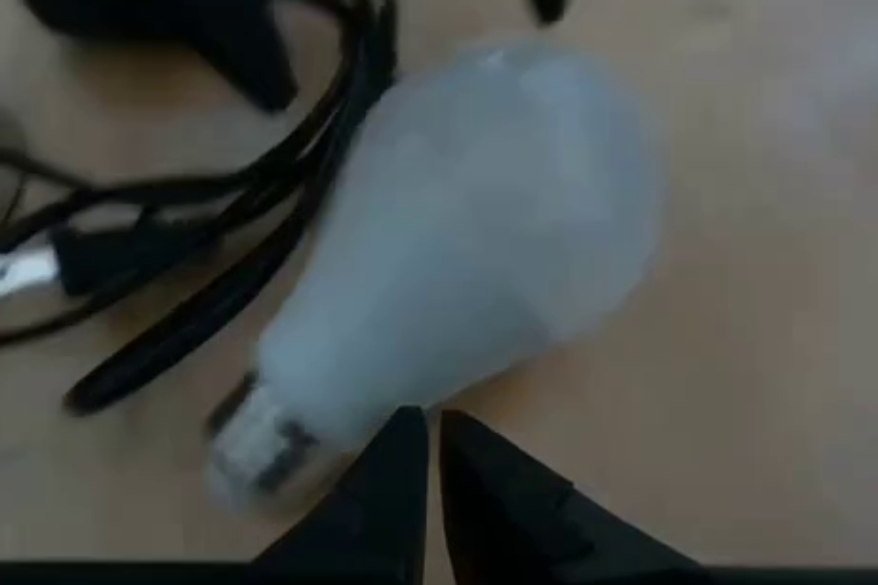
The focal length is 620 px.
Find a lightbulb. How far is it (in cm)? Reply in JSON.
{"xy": [486, 242], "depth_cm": 10.8}
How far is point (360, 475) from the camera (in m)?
0.077
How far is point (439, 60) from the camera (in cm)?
18.8
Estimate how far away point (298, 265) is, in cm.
16.2
